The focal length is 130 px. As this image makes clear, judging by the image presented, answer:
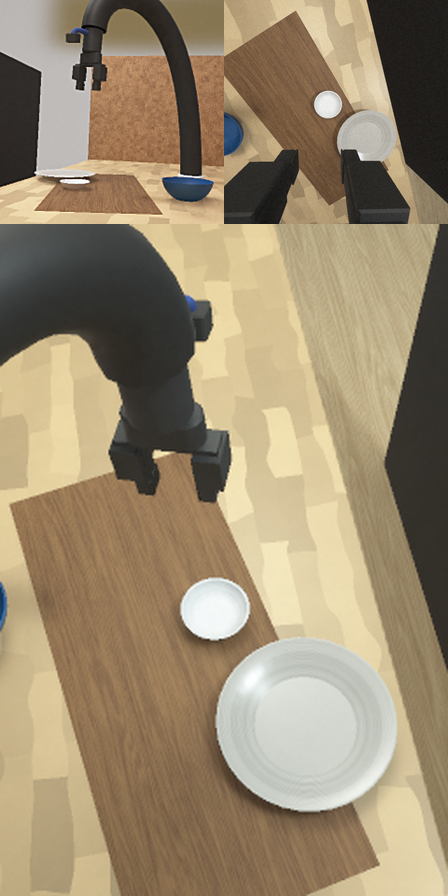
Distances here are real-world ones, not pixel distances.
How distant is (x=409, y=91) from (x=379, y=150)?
1.854ft

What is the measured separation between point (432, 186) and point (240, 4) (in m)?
1.392

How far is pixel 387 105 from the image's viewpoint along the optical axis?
0.405m

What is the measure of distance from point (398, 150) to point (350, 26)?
0.418 meters

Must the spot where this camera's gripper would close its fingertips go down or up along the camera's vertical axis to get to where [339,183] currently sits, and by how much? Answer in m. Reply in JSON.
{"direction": "down", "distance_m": 0.205}

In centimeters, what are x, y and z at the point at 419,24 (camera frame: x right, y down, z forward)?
(37.8, -39.8, 58.0)

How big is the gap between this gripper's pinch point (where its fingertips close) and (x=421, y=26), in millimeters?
741

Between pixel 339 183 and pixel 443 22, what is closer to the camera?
pixel 339 183

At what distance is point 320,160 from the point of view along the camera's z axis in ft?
1.378

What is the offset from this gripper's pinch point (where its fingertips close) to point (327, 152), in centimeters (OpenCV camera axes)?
(-1.2, 8.5, 29.3)

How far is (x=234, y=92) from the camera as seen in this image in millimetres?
351

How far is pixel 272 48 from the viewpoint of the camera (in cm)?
33.7

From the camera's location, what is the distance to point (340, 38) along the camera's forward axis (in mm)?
350

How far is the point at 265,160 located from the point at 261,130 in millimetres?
99

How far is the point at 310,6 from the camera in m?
0.327

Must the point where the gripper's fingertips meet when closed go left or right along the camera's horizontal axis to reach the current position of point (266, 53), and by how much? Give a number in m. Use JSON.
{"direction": "left", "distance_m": 0.168}

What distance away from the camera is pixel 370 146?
424 millimetres

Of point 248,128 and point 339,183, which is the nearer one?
point 248,128

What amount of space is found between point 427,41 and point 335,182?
705mm

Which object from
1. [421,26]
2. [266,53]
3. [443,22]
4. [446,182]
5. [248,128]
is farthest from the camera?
[446,182]

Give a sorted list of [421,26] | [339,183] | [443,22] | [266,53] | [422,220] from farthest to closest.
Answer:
[422,220] > [421,26] > [443,22] > [339,183] > [266,53]

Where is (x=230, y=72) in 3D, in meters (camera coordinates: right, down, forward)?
(-0.280, -0.104, 0.338)

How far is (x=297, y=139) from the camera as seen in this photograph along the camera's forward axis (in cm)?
39.7

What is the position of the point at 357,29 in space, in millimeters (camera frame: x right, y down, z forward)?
(60, -226, 350)

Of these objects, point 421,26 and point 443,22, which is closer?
point 443,22

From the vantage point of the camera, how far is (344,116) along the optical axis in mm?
397

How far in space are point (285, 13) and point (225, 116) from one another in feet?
1.050
